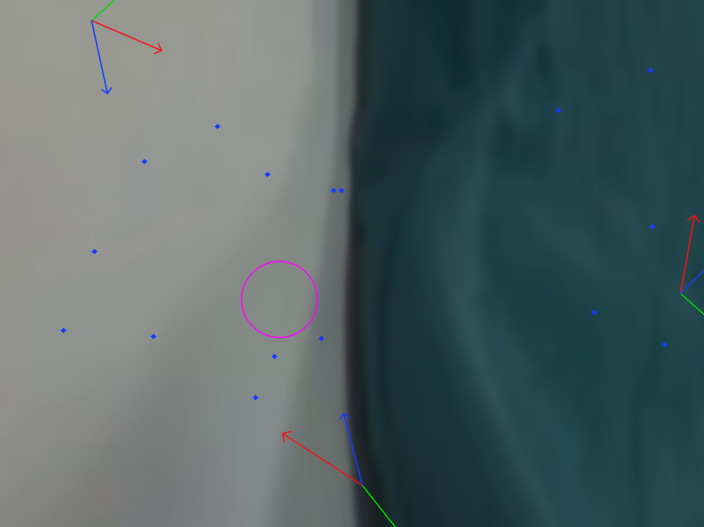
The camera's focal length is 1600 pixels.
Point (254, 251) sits 0.257 m from the camera.
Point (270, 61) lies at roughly 0.278 m from the camera.
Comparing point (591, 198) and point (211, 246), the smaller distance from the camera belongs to point (211, 246).
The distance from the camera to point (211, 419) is 0.235 m.
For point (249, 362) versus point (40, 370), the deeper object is point (249, 362).
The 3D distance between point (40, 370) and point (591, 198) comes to 0.173 m.
